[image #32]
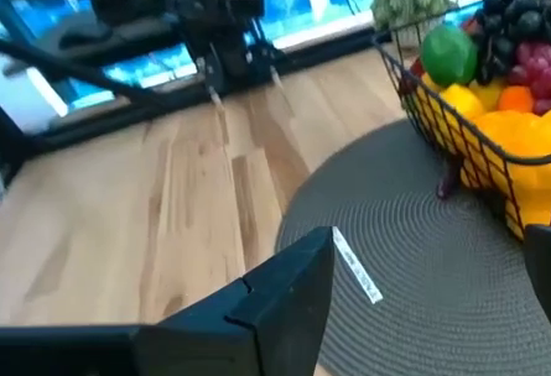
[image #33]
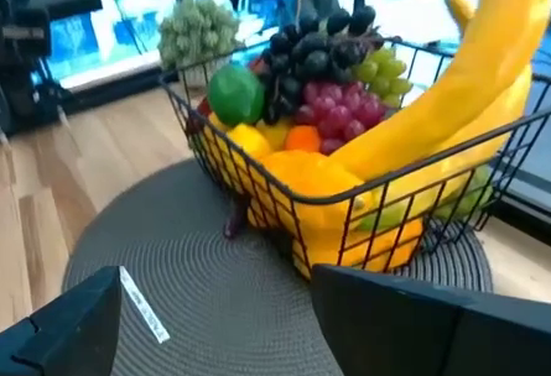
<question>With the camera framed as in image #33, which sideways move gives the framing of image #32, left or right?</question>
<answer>left</answer>
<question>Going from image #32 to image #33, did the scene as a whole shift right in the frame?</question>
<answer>no</answer>
